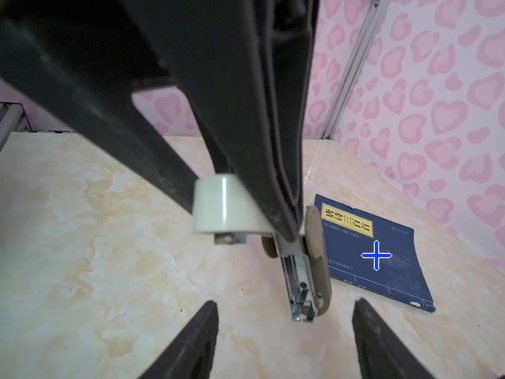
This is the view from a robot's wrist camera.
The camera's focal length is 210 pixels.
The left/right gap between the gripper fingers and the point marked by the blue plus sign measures 0.14 m to the right.
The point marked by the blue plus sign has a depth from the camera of 0.32 m.
